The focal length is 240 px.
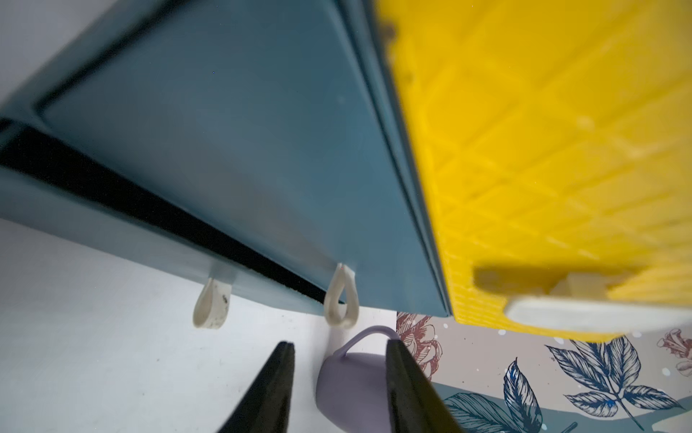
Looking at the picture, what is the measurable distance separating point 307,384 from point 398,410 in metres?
0.235

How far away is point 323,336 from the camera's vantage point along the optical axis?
30.6 cm

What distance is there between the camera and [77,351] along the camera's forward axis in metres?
0.112

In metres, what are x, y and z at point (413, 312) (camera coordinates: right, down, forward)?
(0.041, 0.054, 0.140)

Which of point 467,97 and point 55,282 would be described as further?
point 55,282

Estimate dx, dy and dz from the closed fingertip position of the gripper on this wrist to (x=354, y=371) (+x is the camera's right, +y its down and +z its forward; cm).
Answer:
(1.5, 11.7, 17.7)

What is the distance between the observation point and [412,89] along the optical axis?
0.120 feet

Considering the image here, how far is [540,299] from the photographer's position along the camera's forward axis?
6.2cm

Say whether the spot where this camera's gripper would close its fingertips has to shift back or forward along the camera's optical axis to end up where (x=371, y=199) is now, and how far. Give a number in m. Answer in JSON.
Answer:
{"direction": "back", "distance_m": 0.039}

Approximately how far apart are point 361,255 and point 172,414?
0.160 meters

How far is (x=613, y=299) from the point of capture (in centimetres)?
6.2

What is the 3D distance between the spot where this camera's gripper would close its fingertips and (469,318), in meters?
0.074

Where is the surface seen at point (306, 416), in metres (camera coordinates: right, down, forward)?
(-0.039, 0.210, 0.266)

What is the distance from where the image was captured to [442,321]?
65.9 cm

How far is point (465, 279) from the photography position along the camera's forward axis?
85 millimetres

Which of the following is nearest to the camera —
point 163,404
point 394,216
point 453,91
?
point 453,91

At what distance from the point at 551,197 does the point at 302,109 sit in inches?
1.93

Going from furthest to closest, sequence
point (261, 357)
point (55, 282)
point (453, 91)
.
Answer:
point (261, 357)
point (55, 282)
point (453, 91)

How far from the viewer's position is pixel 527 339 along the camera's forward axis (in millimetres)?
571

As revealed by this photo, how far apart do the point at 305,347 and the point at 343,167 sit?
0.885ft

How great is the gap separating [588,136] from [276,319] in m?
0.244

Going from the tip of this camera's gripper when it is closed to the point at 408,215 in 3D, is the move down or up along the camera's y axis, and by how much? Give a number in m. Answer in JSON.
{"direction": "up", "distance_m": 0.049}

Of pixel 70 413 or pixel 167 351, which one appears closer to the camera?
pixel 70 413

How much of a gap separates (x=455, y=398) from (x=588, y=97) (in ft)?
2.449

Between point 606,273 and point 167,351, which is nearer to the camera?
point 606,273

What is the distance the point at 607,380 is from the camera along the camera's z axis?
0.494m

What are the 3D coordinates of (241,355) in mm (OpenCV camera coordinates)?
(-80, 107, 193)
